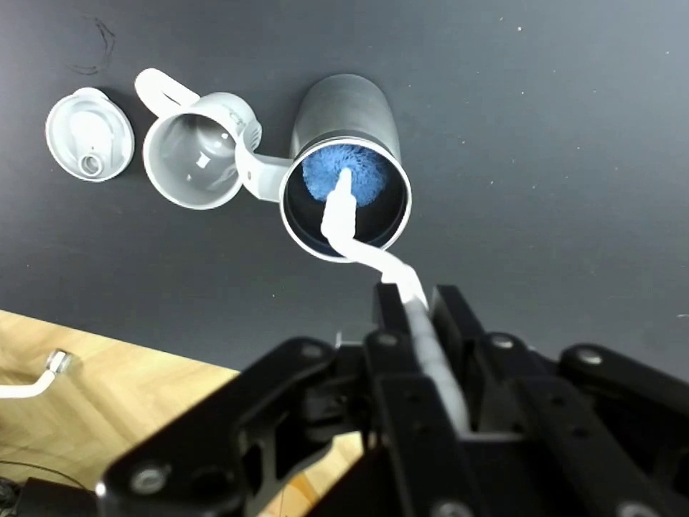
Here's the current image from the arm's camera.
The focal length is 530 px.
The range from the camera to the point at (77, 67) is 0.51 meters.
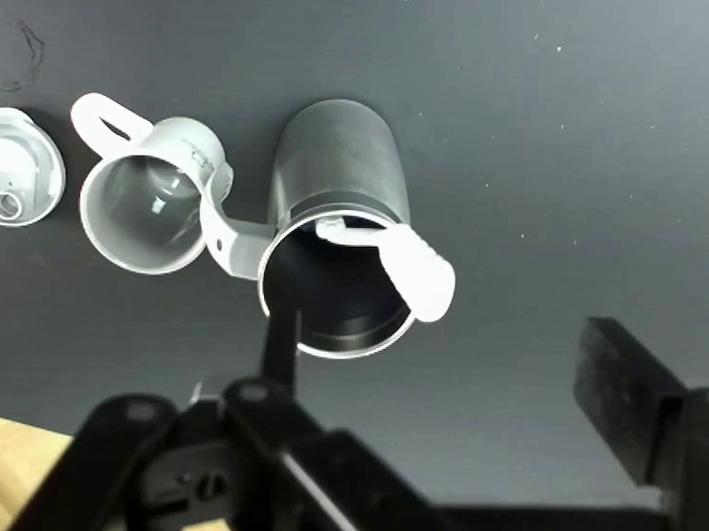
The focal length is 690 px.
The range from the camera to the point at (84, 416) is 0.65 meters.
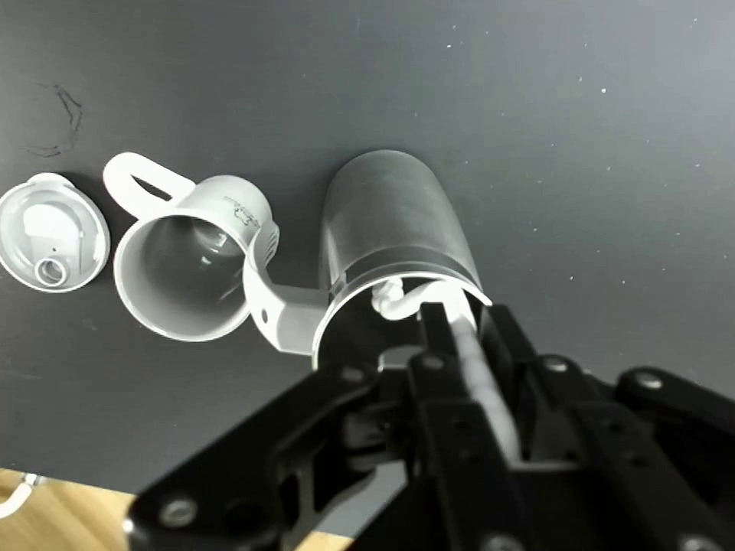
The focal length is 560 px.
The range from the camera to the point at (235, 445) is 0.10 meters.
